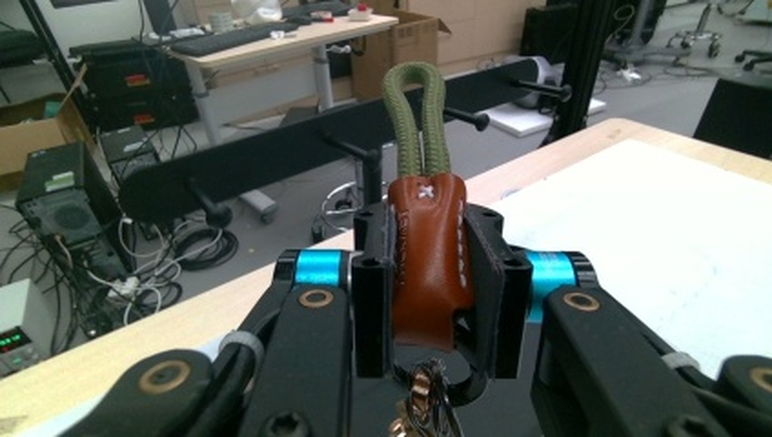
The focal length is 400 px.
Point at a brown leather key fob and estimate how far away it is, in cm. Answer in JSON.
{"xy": [428, 264], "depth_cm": 9.0}
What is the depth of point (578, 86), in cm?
133.2
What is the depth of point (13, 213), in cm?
174.2
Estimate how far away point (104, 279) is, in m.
1.318
